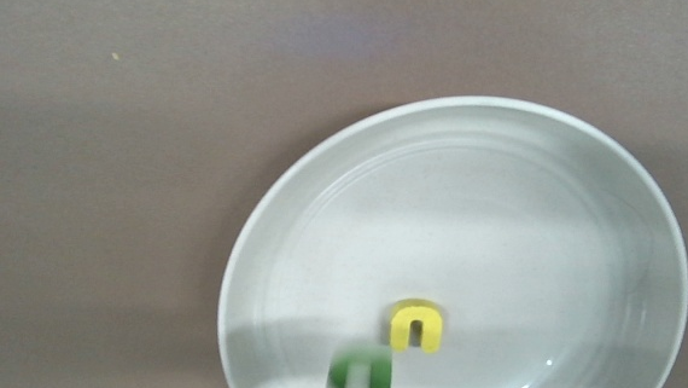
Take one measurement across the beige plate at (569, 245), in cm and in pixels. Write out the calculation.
True size ≈ 19.3 cm
Edge pixels: (218, 341), (686, 255)
Size in pixels = sqrt((686 - 218)^2 + (341 - 255)^2) = 476 px
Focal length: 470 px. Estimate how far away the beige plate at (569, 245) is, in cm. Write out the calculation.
Depth = focal length * true size / size in pixels = 470 * 19.3 / 476 = 19.1 cm
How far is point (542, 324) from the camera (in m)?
0.221
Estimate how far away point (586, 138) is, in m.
0.175
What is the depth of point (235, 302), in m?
0.186
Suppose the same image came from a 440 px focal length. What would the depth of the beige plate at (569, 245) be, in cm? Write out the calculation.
Depth = focal length * true size / size in pixels = 440 * 19.3 / 476 = 17.8 cm
